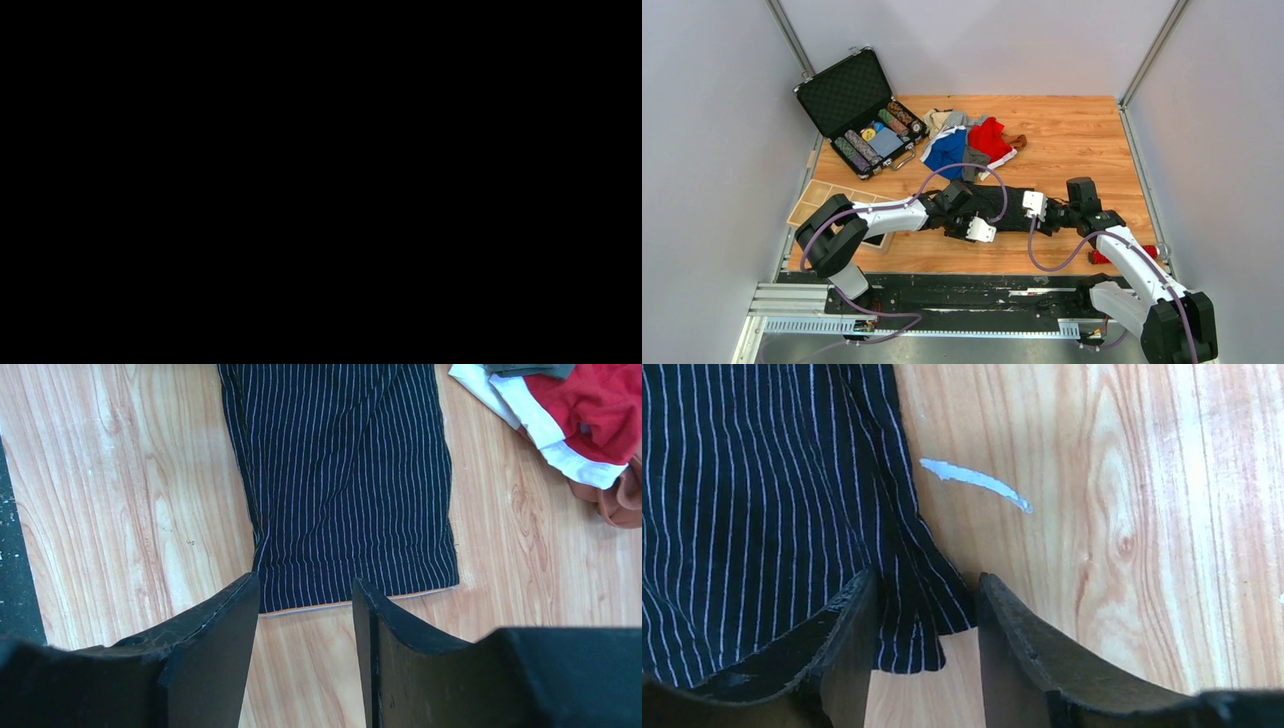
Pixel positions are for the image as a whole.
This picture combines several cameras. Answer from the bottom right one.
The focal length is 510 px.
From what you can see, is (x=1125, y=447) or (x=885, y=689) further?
(x=885, y=689)

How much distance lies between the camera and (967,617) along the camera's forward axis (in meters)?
0.158

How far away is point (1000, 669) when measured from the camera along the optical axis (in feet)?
0.334

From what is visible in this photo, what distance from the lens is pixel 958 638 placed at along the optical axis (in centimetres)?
16.3

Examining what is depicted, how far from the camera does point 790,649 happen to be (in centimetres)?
8.8

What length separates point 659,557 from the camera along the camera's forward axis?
15.5 centimetres

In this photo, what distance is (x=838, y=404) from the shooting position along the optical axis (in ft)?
0.433

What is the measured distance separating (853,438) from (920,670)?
0.250 ft

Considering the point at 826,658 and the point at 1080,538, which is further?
the point at 1080,538

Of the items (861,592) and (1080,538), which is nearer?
(861,592)

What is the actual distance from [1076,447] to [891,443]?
50 mm

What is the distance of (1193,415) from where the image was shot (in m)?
0.126

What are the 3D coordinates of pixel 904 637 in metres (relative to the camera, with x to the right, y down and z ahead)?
(-0.018, 0.028, 0.157)

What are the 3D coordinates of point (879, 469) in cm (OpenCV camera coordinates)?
(-2.4, -2.2, 14.2)

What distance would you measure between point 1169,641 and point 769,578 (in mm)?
121

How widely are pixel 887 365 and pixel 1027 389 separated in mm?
38

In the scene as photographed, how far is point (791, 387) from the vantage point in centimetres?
13.5
